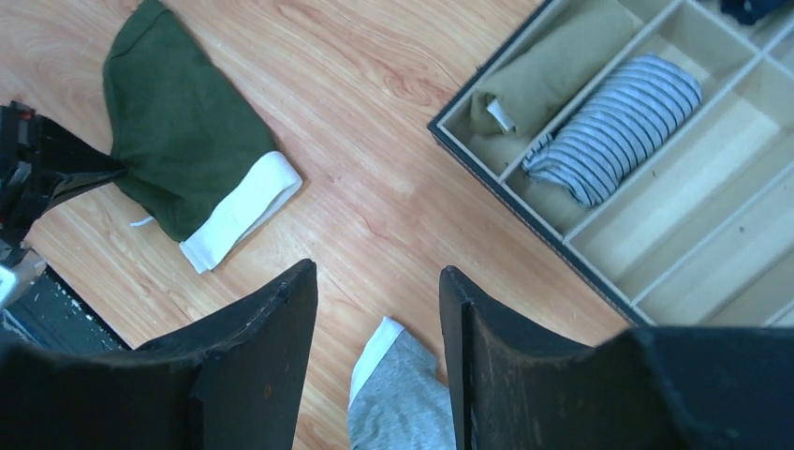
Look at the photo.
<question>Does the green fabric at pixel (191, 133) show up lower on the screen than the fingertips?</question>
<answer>no</answer>
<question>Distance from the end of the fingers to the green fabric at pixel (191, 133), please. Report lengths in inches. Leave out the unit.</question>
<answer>12.2</answer>
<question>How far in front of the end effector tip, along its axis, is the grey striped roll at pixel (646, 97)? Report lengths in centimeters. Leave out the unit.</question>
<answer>13.8</answer>
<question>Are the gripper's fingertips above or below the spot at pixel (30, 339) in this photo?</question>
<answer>above</answer>
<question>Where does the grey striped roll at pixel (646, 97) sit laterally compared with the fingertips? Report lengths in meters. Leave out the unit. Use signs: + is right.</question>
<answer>+0.164</answer>
